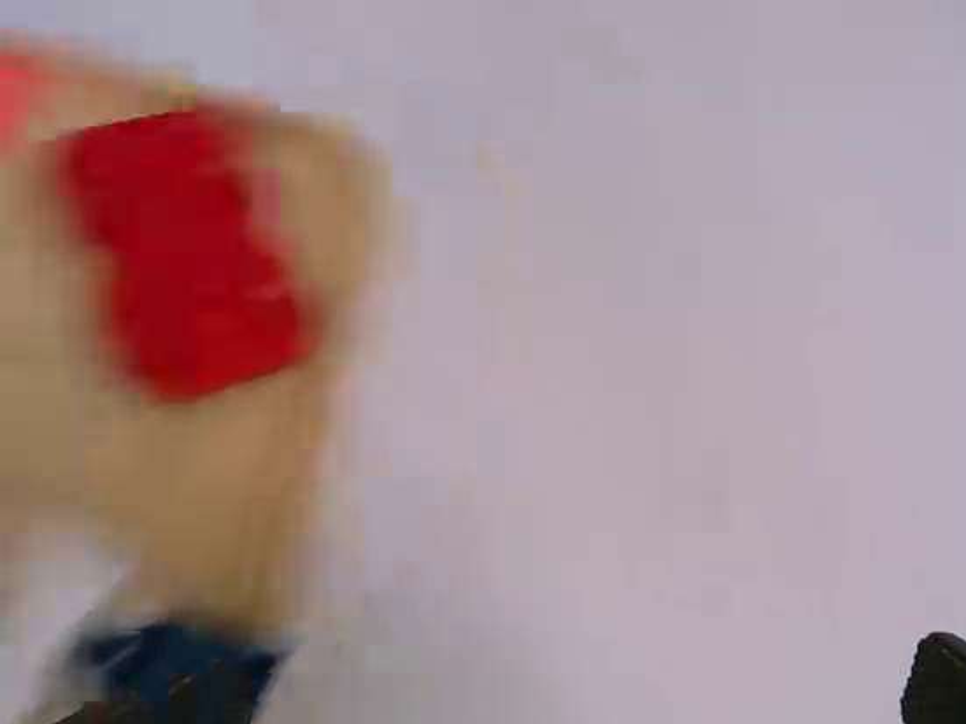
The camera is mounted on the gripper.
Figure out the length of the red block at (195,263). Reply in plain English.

Measured end to end, the red block at (195,263) is approximately 3.8 inches.

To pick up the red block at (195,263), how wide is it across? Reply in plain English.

To fit around the red block at (195,263), the fingers should spread 2.0 inches.

